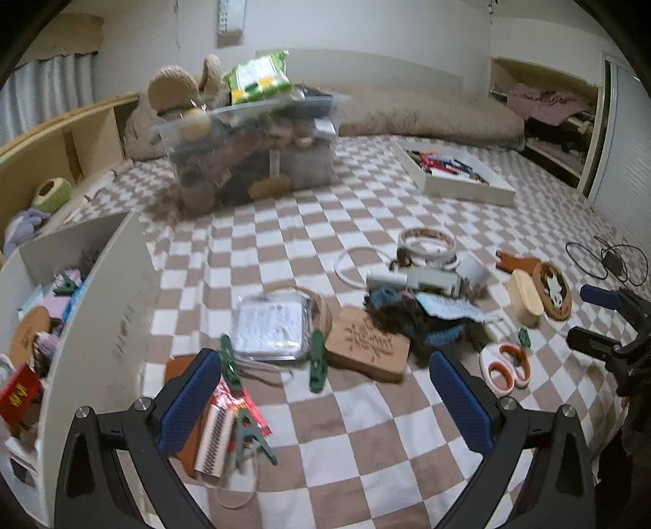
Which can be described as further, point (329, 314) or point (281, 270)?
point (281, 270)

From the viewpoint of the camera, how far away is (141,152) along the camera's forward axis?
66.0cm

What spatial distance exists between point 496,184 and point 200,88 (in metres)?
0.739

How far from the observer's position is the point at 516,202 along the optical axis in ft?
1.692

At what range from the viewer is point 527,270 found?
29.2 cm

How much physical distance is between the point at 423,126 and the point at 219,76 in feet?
2.765

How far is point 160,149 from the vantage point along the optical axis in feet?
2.227

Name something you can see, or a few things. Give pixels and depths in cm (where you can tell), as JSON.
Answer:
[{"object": "white box", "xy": [102, 322]}, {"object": "full clear storage bin", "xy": [252, 151]}, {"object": "carved wooden tag", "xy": [368, 350], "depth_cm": 21.2}, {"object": "clear plastic packet", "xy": [271, 326]}]

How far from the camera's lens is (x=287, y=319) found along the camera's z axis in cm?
23.9

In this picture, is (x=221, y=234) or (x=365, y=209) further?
(x=365, y=209)

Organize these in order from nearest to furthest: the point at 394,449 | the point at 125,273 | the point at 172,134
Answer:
1. the point at 394,449
2. the point at 125,273
3. the point at 172,134

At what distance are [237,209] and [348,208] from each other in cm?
20.9

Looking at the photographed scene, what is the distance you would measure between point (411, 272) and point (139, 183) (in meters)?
0.734

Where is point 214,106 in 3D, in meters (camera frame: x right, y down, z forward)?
(-0.184, -0.294, 0.320)

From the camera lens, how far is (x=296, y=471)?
0.146 meters

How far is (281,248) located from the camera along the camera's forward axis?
0.351m

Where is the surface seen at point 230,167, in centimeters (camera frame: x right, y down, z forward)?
(-16.9, -20.5, 40.4)

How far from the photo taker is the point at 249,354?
210mm
